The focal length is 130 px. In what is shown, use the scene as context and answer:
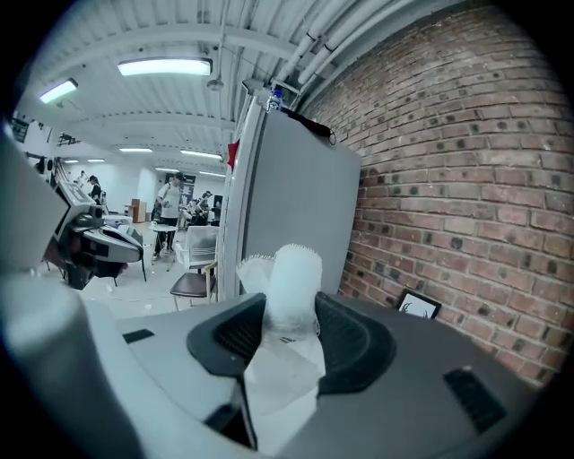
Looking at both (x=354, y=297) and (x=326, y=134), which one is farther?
(x=354, y=297)

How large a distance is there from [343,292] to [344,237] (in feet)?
1.128

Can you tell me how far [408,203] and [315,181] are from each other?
0.393 meters

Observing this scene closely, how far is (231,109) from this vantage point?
1894 millimetres

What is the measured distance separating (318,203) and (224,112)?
113.45 inches

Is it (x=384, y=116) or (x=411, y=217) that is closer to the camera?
(x=411, y=217)

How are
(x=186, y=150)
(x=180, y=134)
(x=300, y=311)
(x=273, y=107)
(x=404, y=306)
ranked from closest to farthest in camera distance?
(x=300, y=311)
(x=404, y=306)
(x=273, y=107)
(x=180, y=134)
(x=186, y=150)

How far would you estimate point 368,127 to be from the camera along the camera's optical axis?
615 mm

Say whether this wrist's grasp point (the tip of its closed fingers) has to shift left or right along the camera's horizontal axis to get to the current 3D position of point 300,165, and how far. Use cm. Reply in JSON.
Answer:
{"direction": "right", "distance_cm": 3.8}

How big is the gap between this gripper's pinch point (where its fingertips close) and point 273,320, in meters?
0.024

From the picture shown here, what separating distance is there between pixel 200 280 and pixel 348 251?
1.297m

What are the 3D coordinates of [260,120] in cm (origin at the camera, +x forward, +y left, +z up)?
(37.0, 10.1, 35.2)

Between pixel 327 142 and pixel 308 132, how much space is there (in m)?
0.099

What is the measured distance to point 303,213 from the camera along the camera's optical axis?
0.499 m

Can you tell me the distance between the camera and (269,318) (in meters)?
0.095

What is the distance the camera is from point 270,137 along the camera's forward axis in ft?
1.306

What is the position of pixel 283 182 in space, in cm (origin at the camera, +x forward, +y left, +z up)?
(44.5, 2.6, 15.6)

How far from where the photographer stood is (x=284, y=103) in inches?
53.48

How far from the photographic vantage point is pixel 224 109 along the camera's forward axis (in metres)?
1.873

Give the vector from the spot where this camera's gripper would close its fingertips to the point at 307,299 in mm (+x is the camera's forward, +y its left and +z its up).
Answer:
(-7, -19, -3)

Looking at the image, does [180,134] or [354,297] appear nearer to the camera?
[354,297]

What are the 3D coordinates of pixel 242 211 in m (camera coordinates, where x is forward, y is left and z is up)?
(0.399, 0.149, 0.053)

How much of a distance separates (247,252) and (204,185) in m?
4.745

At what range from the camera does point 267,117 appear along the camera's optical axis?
0.380 meters

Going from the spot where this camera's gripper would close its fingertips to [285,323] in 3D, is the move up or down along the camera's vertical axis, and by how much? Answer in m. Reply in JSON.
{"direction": "down", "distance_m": 0.022}

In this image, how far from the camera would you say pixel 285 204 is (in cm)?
46.1

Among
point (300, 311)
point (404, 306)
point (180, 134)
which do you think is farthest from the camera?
point (180, 134)
